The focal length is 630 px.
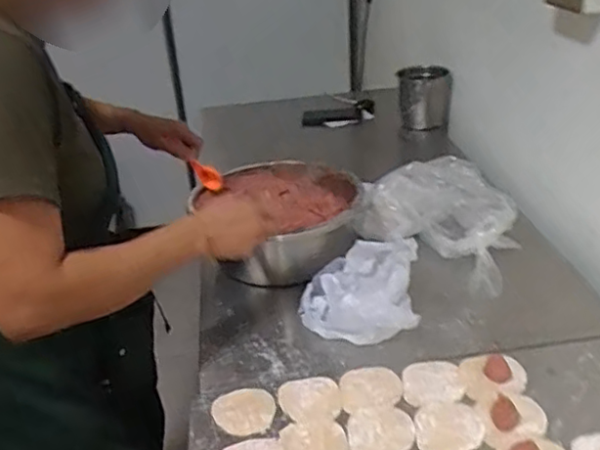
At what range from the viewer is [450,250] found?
105.4 centimetres

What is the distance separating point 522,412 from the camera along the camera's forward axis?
29.14 inches

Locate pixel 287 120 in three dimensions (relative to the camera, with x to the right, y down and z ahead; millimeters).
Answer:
(-31, -268, 1625)

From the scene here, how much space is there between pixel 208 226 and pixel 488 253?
48.1cm

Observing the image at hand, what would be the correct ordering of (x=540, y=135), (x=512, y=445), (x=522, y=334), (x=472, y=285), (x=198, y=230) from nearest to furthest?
(x=512, y=445) → (x=198, y=230) → (x=522, y=334) → (x=472, y=285) → (x=540, y=135)

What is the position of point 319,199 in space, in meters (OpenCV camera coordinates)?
(0.033, -0.044, 1.079)

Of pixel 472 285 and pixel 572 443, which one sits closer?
pixel 572 443

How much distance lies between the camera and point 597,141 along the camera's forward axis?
1142mm

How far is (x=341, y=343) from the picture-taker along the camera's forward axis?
0.876 metres

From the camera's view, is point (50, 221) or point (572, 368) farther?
point (572, 368)

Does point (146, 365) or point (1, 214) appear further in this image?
point (146, 365)

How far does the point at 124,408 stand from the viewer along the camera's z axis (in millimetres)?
832

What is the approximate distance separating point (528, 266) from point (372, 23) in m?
1.363

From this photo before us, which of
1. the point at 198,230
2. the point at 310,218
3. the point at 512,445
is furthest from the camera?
the point at 310,218

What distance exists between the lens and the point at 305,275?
3.284 feet

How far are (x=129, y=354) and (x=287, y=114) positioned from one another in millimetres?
919

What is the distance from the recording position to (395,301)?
34.44 inches

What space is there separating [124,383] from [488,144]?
0.925m

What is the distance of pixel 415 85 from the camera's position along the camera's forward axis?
1.477m

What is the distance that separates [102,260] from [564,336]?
61.1cm

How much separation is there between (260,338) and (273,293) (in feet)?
0.368

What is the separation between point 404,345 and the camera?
85.9 centimetres

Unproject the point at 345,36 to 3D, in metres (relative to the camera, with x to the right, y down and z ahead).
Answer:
(0.180, -0.744, 2.492)
